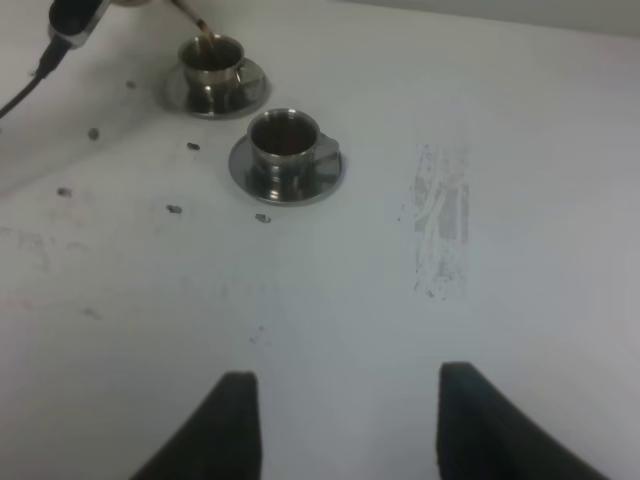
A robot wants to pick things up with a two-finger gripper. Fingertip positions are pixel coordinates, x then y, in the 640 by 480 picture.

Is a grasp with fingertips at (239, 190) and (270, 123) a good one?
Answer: Yes

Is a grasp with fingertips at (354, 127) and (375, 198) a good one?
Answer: No

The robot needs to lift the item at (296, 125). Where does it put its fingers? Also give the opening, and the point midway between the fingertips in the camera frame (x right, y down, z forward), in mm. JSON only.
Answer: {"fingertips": [[233, 163], [341, 161]], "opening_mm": 90, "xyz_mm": [-25, -68, 502]}

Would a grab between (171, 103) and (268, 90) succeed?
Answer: Yes

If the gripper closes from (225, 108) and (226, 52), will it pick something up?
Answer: Yes

